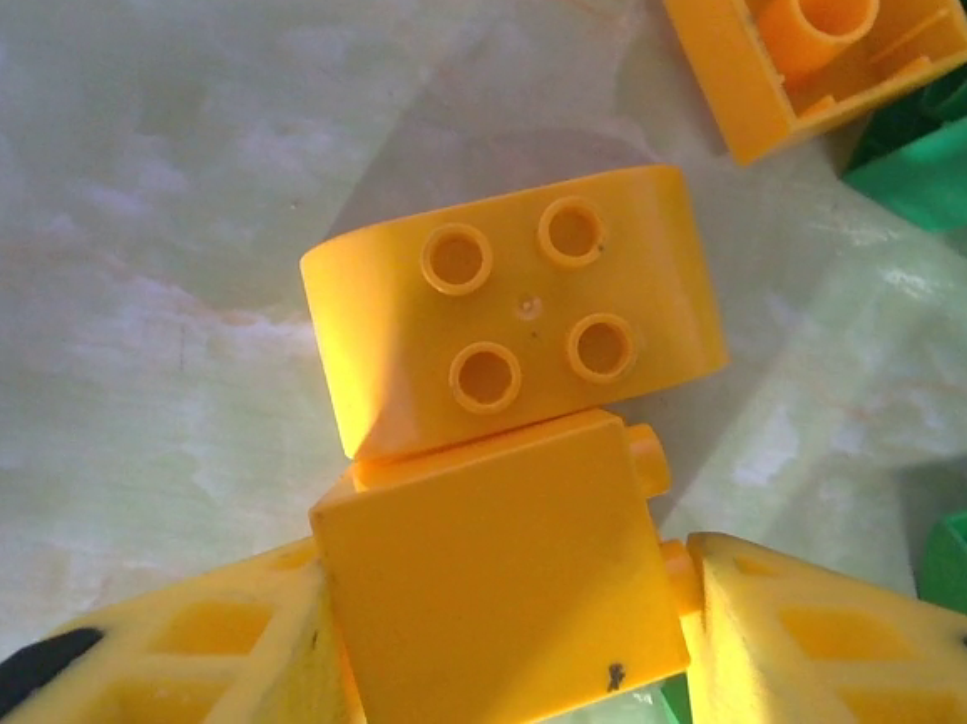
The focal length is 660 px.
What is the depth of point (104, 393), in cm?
10.4
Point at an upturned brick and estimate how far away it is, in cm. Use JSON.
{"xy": [820, 30], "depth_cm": 9.9}
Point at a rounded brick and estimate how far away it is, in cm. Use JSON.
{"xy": [511, 325], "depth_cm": 8.8}
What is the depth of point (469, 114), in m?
0.110
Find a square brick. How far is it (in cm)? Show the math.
Pixel: (487, 592)
Edges: (335, 621), (658, 544)
Size in pixels = √((658 − 335)² + (621 − 544)²) = 332 px
Physical size ≈ 3.8 cm
Depth = focal length × physical size ÷ size in pixels = 660 × 3.8 ÷ 332 = 7.6 cm
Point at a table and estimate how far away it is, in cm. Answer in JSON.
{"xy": [169, 173], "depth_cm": 10.6}
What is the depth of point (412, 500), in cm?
7.6
